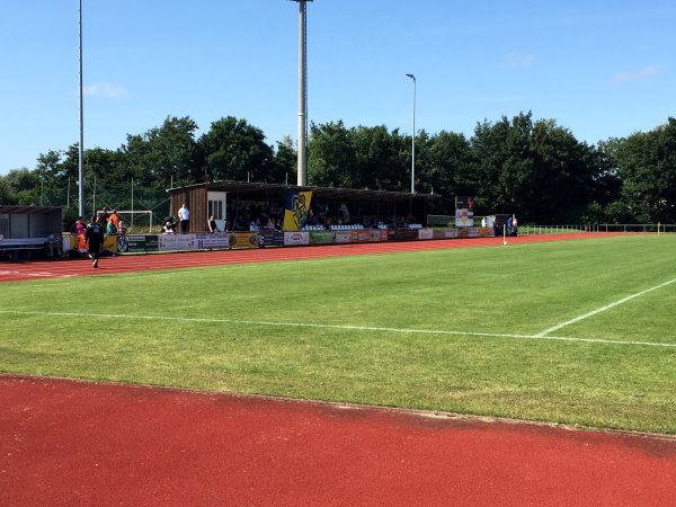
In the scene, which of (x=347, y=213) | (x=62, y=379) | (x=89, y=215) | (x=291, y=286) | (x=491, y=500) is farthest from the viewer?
(x=347, y=213)

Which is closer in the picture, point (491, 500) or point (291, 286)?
point (491, 500)

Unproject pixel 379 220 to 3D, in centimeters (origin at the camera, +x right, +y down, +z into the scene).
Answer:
(374, -302, 6291)

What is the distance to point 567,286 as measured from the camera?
657 inches

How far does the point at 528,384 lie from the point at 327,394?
2068mm

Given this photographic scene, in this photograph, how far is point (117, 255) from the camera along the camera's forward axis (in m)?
32.4

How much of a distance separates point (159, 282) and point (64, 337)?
30.2 feet

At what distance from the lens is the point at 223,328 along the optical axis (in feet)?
34.9

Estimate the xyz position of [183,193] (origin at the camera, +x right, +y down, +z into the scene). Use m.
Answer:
(-9.90, -3.85, 44.19)

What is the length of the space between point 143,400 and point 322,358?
242 cm

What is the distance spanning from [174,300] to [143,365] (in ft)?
21.8

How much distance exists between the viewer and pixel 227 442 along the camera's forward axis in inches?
211

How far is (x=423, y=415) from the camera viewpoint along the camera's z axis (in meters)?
5.98

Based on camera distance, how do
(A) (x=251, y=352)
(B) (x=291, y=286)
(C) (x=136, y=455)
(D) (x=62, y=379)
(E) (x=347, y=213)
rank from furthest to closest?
(E) (x=347, y=213), (B) (x=291, y=286), (A) (x=251, y=352), (D) (x=62, y=379), (C) (x=136, y=455)

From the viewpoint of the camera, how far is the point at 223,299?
14648 mm

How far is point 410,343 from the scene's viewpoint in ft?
30.6

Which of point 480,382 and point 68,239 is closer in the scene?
point 480,382

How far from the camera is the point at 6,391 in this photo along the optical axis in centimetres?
689

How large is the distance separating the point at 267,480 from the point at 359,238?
4646 cm

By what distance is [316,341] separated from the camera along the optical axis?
9.40 meters

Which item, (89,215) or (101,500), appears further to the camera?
(89,215)

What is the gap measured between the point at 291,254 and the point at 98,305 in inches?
882

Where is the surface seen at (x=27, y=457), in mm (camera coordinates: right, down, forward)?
(-2262, 1490, 5039)
